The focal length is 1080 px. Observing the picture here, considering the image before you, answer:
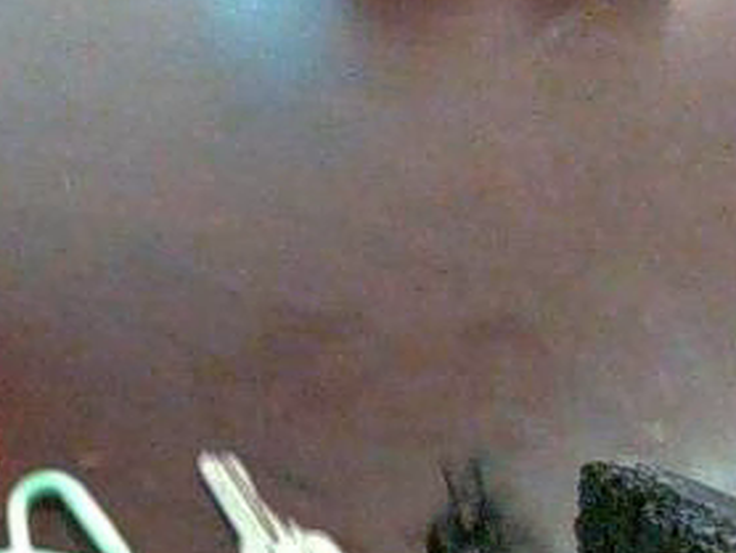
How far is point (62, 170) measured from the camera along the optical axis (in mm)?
314

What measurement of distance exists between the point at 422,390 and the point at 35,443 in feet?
0.272

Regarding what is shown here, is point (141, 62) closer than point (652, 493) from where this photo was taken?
No

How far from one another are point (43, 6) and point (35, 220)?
152 millimetres

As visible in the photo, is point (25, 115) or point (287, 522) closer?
point (287, 522)

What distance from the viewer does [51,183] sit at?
0.308 metres

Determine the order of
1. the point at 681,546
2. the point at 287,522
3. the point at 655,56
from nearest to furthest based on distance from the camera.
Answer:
the point at 681,546 → the point at 287,522 → the point at 655,56

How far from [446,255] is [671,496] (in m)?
0.158

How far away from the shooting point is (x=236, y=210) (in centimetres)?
28.3

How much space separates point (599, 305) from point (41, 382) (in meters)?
0.124

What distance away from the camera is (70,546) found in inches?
7.89

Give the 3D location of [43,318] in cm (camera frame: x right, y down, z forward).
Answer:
(-8.0, 1.0, 25.7)

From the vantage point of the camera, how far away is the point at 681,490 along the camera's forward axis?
0.329 ft

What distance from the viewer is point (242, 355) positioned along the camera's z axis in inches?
9.35

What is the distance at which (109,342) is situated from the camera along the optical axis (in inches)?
9.70

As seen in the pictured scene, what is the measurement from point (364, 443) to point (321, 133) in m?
0.120

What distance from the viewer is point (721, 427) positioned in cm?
20.5

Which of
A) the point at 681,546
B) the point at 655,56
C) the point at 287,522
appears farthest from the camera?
the point at 655,56

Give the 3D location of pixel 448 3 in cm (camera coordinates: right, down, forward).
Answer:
(2.4, -8.6, 35.7)

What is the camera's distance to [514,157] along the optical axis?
0.283 meters

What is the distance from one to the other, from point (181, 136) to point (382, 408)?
0.134 m

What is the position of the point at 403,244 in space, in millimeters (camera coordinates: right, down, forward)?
(8, -7, 261)
